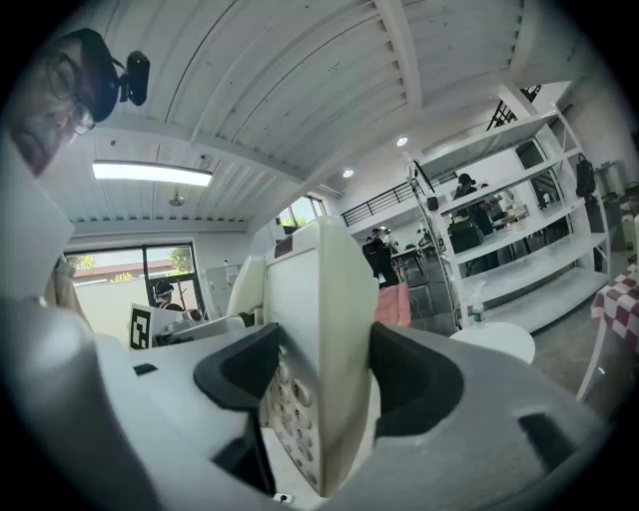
How far back from the lens is point column 415, row 235? Answer: 6.07 m.
Is point column 363, row 184 less than 5.1 m out from the lens? Answer: No.
Is distance camera to point column 256, row 156 smaller than 1 m? Answer: No.
